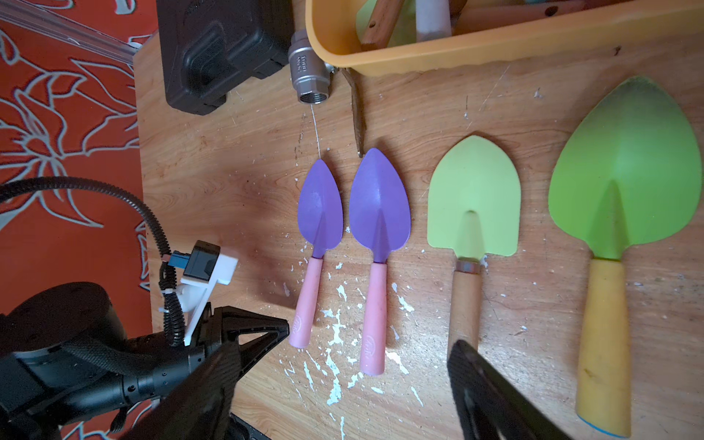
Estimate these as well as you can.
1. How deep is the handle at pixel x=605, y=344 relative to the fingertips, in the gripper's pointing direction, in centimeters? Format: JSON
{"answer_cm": 4.8}
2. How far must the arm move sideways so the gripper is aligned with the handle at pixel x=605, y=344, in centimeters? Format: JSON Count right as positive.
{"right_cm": 17.1}
